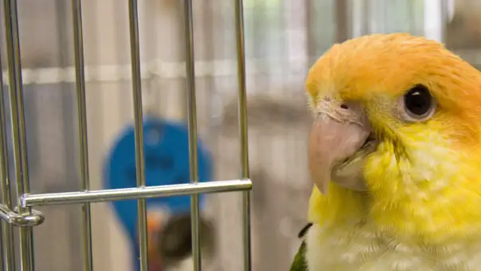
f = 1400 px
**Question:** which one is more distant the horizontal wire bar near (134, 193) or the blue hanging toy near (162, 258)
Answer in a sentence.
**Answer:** Between the horizontal wire bar near (134, 193) and the blue hanging toy near (162, 258), the greater distance from the camera belongs to the blue hanging toy.

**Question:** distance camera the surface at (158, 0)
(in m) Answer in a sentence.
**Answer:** Seen from the camera, the surface at (158, 0) lies at a depth of 0.887 m.

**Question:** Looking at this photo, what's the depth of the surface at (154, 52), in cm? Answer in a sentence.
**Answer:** Measured from the camera, the surface at (154, 52) is 90.5 cm away.

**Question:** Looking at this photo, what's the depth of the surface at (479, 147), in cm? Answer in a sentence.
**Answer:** Looking through the camera, the surface at (479, 147) is about 52.1 cm away.

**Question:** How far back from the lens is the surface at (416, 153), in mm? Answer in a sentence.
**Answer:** Measured from the camera, the surface at (416, 153) is 503 mm away.

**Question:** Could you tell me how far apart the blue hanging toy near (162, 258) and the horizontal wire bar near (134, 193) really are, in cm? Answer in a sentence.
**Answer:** A straight line from the blue hanging toy near (162, 258) to the horizontal wire bar near (134, 193) would be 32.3 cm long.

